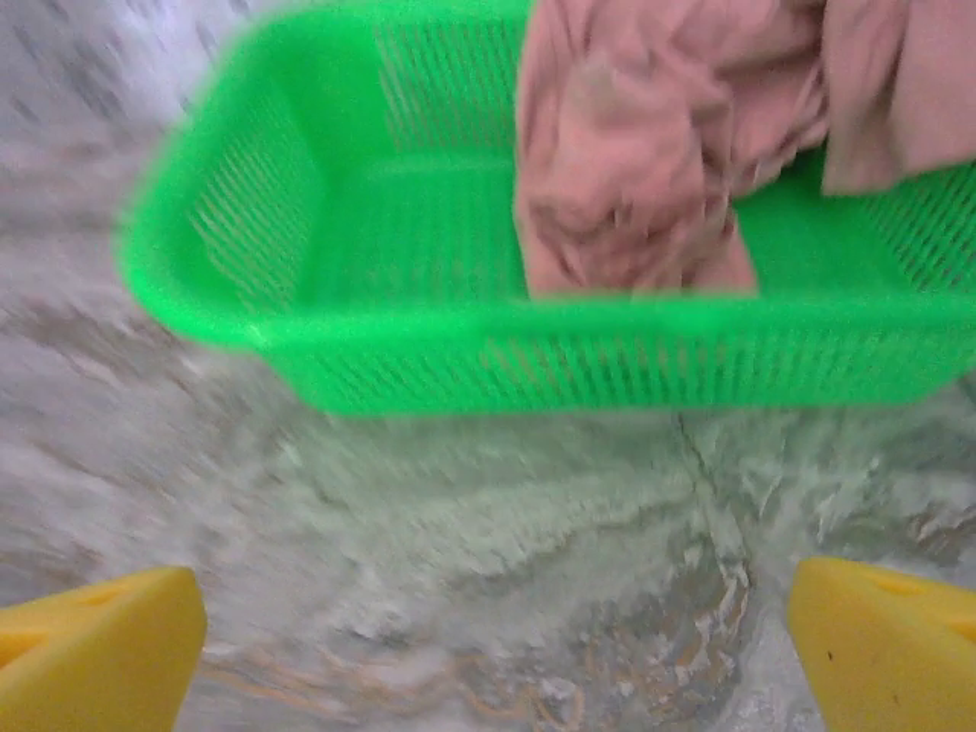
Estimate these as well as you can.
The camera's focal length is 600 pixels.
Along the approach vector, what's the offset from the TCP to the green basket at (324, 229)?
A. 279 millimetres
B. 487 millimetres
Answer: A.
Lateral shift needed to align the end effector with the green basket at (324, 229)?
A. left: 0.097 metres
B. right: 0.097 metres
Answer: A.
